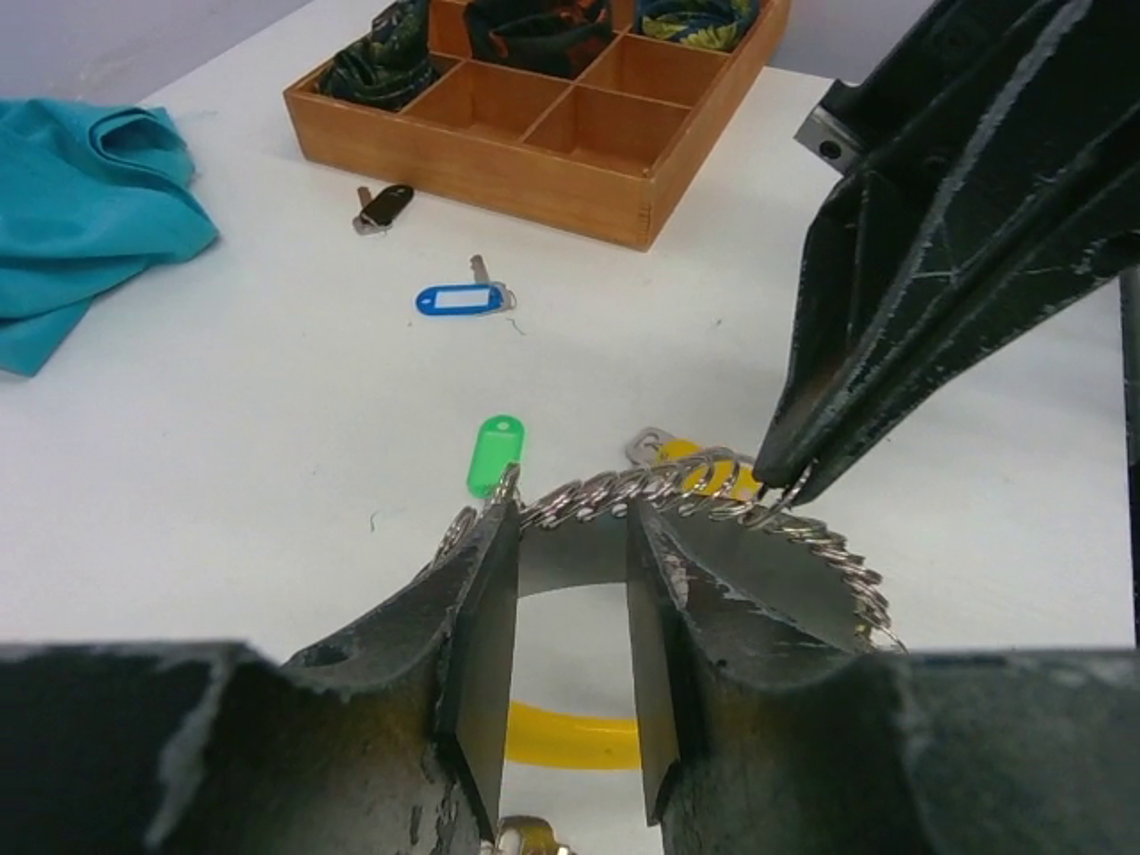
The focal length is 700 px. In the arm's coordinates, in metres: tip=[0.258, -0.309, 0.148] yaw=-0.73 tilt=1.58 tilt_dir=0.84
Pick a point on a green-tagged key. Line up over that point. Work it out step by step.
Green-tagged key: pixel (501, 435)
Going straight down, the gripper lands at: (570, 529)
Offset right in the picture: about -0.039 m
Offset up in the picture: about 0.129 m
Picture right, in the arm's axes = (cos(yaw), sin(yaw)) = (cos(-0.73), sin(-0.73)) = (0.745, -0.667)
Picture up, in the arm's axes = (-sin(yaw), cos(yaw)) = (0.667, 0.745)
Move = offset right * picture right + offset up * picture up = -0.039 * (0.745, -0.667) + 0.129 * (0.667, 0.745) = (0.057, 0.122) m
Target = tip + move = (0.258, -0.309) + (0.057, 0.122) = (0.315, -0.187) m
Distance to move = sqrt(0.057^2 + 0.122^2) = 0.135 m
Lined up before the move (within 0.02 m)? 0.135 >= 0.02, so no
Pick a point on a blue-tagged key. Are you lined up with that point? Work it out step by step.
Blue-tagged key: pixel (481, 298)
Going straight down, the gripper lands at: (570, 529)
Offset right in the picture: about -0.057 m
Offset up in the picture: about 0.226 m
Picture right, in the arm's axes = (cos(yaw), sin(yaw)) = (cos(-0.73), sin(-0.73)) = (0.745, -0.667)
Picture up, in the arm's axes = (-sin(yaw), cos(yaw)) = (0.667, 0.745)
Move = offset right * picture right + offset up * picture up = -0.057 * (0.745, -0.667) + 0.226 * (0.667, 0.745) = (0.108, 0.206) m
Target = tip + move = (0.258, -0.309) + (0.108, 0.206) = (0.366, -0.103) m
Distance to move = sqrt(0.108^2 + 0.206^2) = 0.233 m
Lined up (within 0.02 m)? 0.233 >= 0.02, so no
